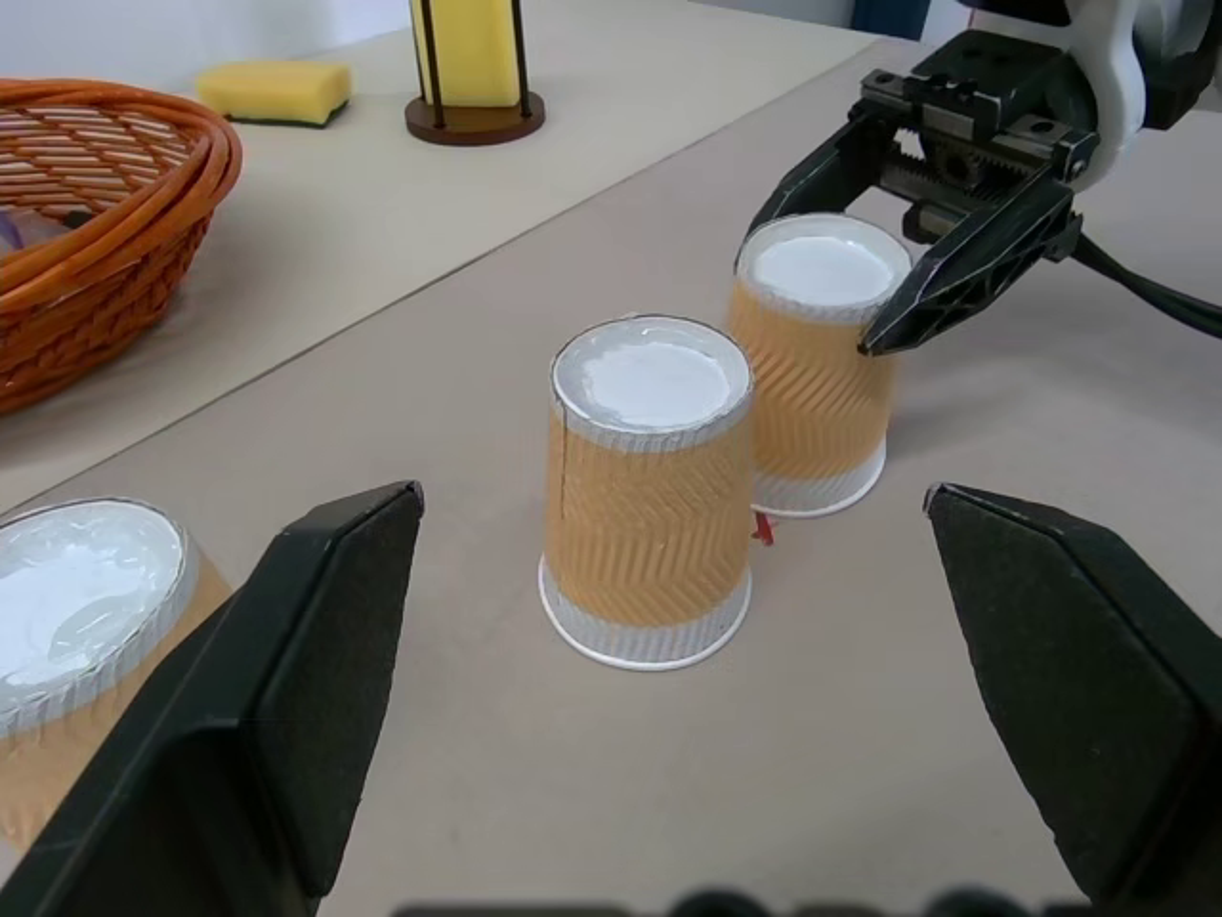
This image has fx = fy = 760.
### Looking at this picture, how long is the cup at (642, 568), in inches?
4.0in

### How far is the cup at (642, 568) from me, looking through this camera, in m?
0.198m

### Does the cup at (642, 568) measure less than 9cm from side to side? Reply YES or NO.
YES

